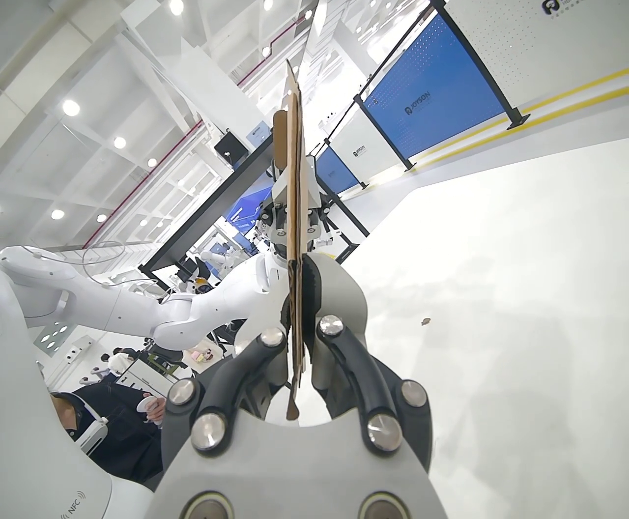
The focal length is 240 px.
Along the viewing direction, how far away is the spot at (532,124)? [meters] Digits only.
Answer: 1.556
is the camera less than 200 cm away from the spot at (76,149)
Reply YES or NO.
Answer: NO
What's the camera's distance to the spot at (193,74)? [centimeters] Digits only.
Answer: 324.8
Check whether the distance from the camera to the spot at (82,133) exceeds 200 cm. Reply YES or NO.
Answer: YES
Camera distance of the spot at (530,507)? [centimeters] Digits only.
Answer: 13.5
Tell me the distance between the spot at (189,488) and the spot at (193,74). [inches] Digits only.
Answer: 176.2
